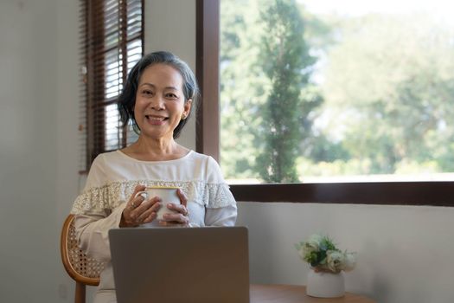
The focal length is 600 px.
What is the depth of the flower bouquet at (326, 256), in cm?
162.9
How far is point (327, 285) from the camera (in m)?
1.608
